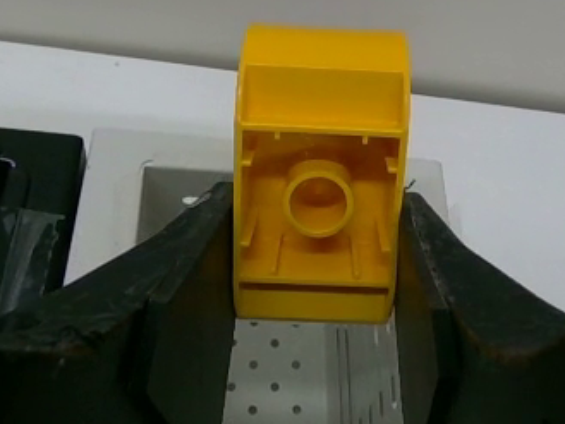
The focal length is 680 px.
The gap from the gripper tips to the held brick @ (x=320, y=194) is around 1.7 centimeters.
